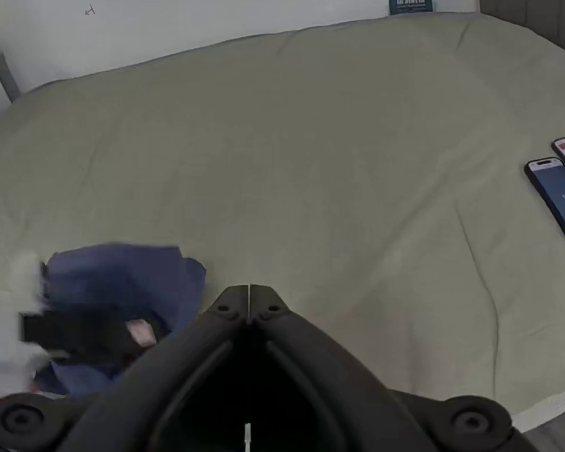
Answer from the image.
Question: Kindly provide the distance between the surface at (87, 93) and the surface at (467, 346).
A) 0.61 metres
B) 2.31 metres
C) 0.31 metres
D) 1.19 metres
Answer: D

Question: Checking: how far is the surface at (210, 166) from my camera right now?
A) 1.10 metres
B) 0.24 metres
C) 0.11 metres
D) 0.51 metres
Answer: D

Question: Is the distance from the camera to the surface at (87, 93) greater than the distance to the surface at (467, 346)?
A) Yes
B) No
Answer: A

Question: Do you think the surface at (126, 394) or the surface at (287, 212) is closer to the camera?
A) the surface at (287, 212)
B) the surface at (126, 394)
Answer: B

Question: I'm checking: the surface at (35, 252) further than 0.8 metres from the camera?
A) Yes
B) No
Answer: B

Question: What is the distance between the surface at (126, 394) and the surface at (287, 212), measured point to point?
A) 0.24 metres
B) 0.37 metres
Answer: B

